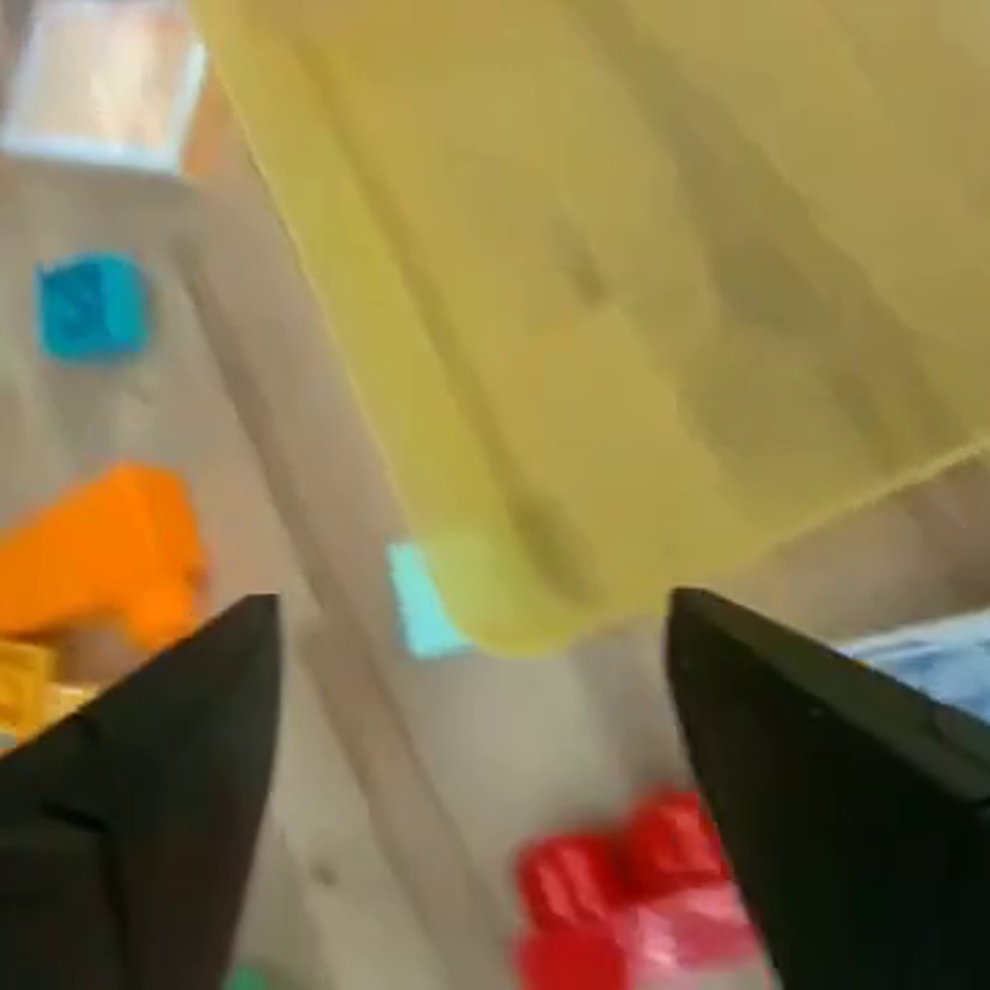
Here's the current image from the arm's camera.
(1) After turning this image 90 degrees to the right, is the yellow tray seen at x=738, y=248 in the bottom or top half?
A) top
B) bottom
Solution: B
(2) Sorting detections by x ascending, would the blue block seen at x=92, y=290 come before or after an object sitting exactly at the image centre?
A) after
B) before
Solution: B
